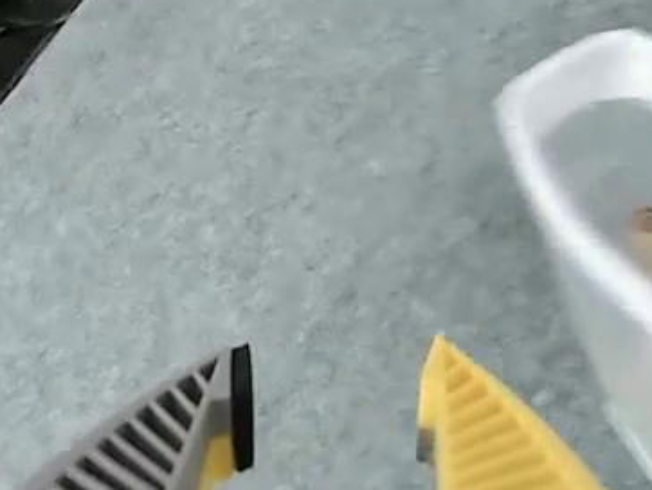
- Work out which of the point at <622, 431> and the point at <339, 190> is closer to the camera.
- The point at <622, 431>.
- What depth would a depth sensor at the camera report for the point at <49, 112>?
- 509 mm.
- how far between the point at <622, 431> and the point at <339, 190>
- 171 mm.
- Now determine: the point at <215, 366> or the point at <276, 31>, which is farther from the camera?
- The point at <276, 31>.
